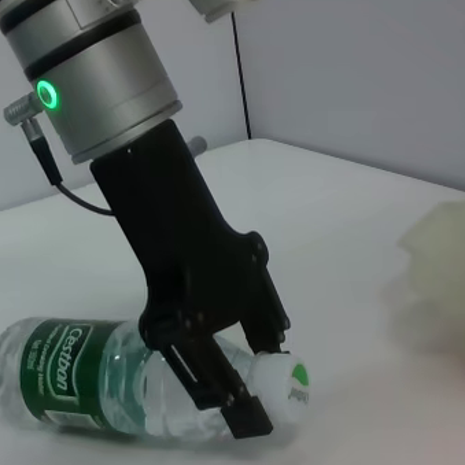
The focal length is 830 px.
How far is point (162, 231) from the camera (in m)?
0.363
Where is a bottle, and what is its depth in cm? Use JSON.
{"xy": [67, 373], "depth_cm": 42.8}
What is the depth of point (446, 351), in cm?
47.5
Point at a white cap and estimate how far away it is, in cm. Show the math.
Position in the image: (280, 380)
Edge pixels: (281, 354), (281, 425)
Size in the image = 425 - 354 = 71 px
True size ≈ 3.4 cm
Distance = focal length × true size / size in the image = 830 × 3.4 / 71 = 39.7 cm
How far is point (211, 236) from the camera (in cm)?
36.7
